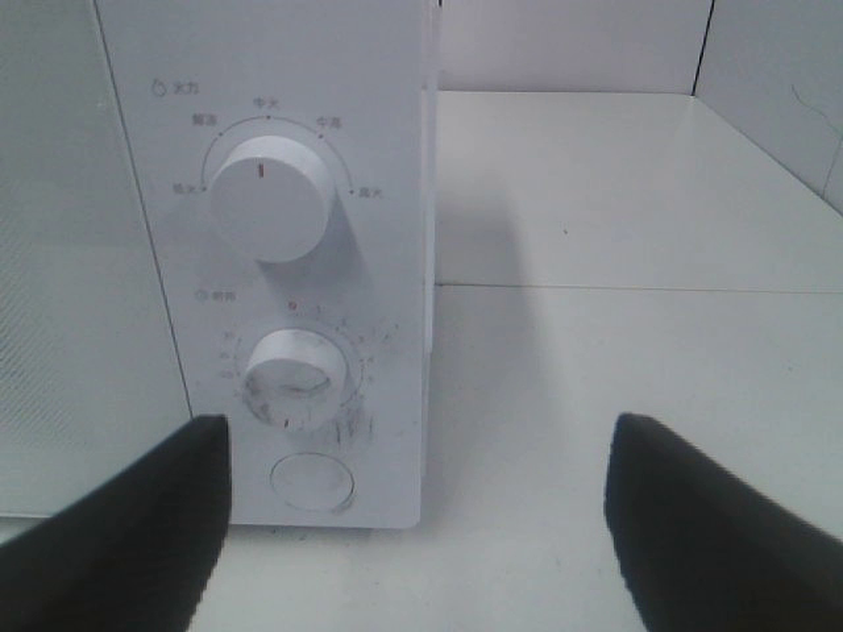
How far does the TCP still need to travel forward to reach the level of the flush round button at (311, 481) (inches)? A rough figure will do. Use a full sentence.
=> The axial distance from the jaws to the flush round button at (311, 481) is 5 inches.
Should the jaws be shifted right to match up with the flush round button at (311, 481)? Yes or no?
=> No
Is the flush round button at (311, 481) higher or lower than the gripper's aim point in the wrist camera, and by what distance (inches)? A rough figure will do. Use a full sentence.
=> In the tool frame, the flush round button at (311, 481)'s up/down displacement from the approach line is 4 inches down.
